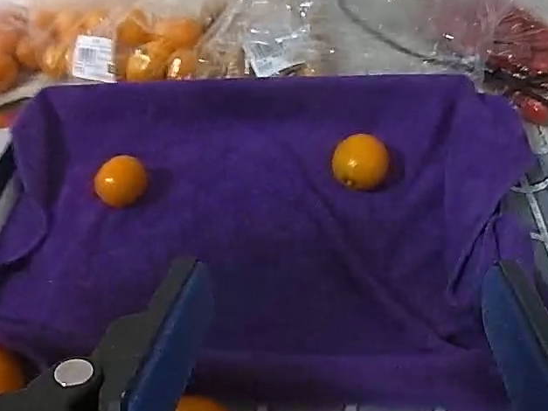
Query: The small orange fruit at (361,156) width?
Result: about 3.5 centimetres
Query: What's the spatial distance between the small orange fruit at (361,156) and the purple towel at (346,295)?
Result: about 8.3 centimetres
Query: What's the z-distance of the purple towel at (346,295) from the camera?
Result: about 27.9 centimetres
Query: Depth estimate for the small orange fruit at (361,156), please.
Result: about 32.0 centimetres
